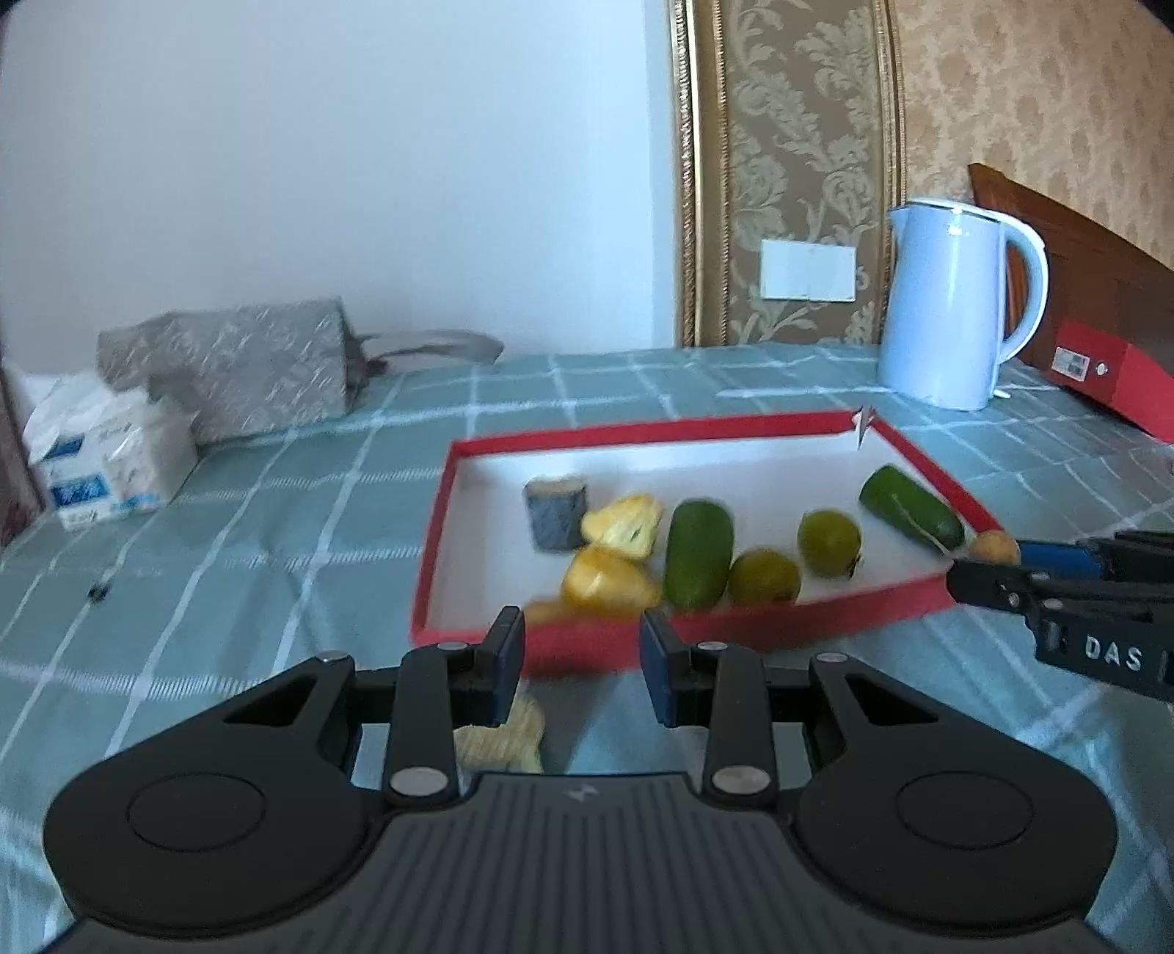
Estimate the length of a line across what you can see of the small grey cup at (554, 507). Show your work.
Real size ≈ 4.1 cm
Edge pixels: (554, 479), (556, 553)
Apparent size = √((556 − 554)² + (553 − 479)²) = 74 px
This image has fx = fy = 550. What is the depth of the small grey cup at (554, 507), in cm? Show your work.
Distance from the camera = focal length × real size ÷ apparent size = 550 × 4.1 ÷ 74 = 30.5 cm
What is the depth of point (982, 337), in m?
0.476
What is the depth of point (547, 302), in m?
0.781
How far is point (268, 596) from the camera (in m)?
0.270
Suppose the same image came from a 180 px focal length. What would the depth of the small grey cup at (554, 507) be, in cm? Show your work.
Distance from the camera = focal length × real size ÷ apparent size = 180 × 4.1 ÷ 74 = 10.0 cm
